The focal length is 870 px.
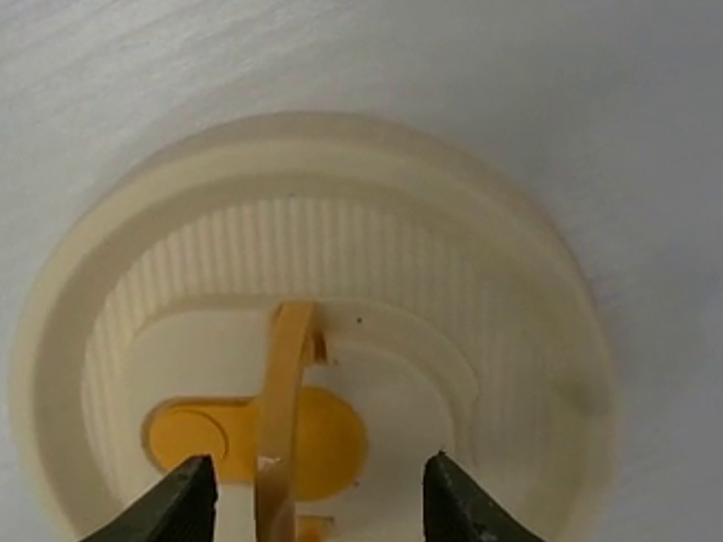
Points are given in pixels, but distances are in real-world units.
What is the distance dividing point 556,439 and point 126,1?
111 millimetres

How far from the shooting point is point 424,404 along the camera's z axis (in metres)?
0.160

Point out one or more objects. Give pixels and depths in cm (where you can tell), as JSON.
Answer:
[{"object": "round cream lunch box lid", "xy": [314, 375], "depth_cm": 15.7}, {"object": "upright orange ring handle", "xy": [285, 457]}]

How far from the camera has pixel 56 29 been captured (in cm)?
15.7

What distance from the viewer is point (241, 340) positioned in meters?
0.156

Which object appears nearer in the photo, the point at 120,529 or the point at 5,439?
the point at 120,529

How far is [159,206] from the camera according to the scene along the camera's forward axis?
0.150 metres

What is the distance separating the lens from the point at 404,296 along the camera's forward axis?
158mm

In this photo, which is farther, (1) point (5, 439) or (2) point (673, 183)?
(1) point (5, 439)

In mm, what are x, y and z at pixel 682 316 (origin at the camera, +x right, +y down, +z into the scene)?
(62, 9, 167)

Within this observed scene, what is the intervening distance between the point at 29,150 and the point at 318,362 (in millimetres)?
68

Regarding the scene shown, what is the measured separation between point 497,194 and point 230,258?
5.0 cm

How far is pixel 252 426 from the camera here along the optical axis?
0.160m

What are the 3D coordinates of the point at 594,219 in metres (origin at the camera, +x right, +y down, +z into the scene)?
(0.043, -0.009, 0.162)

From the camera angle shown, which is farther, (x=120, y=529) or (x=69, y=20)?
(x=69, y=20)

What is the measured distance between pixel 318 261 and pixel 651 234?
0.062 m

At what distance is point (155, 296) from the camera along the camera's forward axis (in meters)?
0.160

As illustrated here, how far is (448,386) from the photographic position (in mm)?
161
